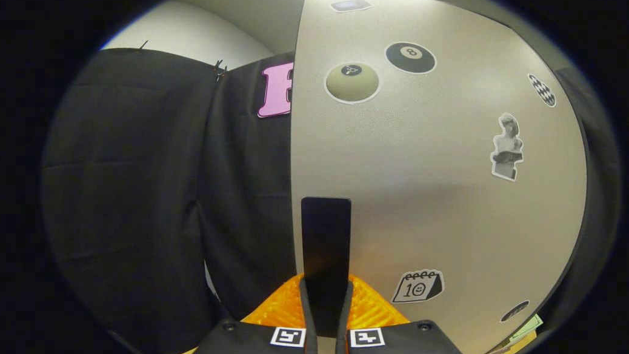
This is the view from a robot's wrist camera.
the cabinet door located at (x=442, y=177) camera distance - 11.1 centimeters.
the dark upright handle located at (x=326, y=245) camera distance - 10.5 centimeters.
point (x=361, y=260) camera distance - 12.9 centimeters.
